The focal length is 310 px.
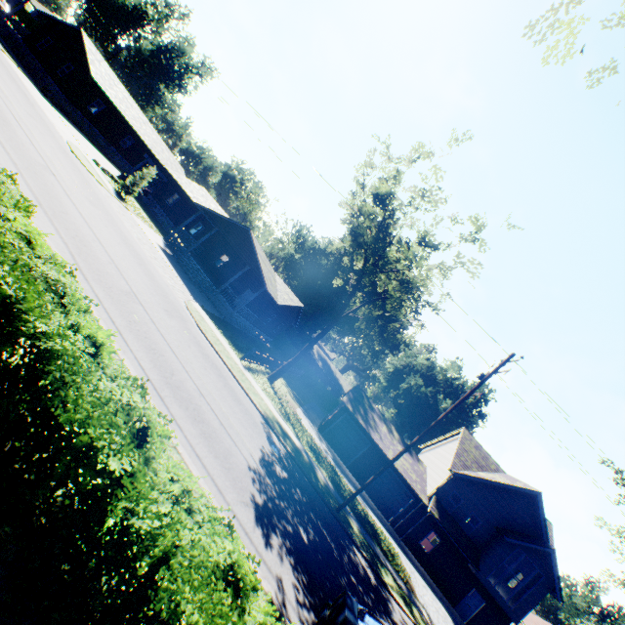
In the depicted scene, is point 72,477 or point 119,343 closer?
point 72,477

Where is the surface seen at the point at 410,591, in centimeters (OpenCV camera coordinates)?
(526, 1494, 1675)

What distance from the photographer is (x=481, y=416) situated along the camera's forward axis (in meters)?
66.2

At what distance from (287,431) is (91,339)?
49.4ft

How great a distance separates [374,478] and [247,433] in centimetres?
716

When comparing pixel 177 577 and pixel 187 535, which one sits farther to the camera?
pixel 187 535

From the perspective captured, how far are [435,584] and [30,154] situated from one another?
37832 mm

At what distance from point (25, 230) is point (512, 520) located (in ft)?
114

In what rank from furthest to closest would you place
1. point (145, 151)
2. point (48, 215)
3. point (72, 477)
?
point (145, 151) > point (48, 215) > point (72, 477)

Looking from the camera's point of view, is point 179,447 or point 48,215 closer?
point 179,447

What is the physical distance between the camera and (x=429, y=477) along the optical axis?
1152 inches

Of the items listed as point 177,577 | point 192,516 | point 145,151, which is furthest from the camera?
point 145,151

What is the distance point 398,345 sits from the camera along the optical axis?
57219 mm

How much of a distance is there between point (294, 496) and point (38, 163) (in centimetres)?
1786

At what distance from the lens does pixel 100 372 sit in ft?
14.0

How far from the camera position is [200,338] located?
16.5 m

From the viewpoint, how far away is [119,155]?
3941 centimetres

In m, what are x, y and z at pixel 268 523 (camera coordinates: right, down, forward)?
(-1.28, 6.07, 8.97)

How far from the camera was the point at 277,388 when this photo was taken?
25984 mm

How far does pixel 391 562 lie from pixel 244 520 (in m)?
14.6

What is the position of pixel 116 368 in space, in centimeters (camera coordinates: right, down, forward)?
(-283, 81, 452)

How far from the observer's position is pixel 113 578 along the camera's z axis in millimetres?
3250

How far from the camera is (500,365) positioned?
16156mm
